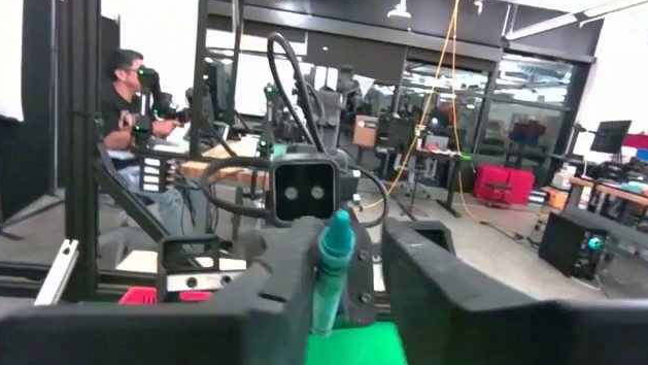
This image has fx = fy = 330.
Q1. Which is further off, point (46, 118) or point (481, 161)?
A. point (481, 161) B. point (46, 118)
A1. A

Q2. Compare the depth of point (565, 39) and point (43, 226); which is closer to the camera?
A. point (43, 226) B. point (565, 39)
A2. A

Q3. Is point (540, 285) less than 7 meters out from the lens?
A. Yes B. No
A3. A

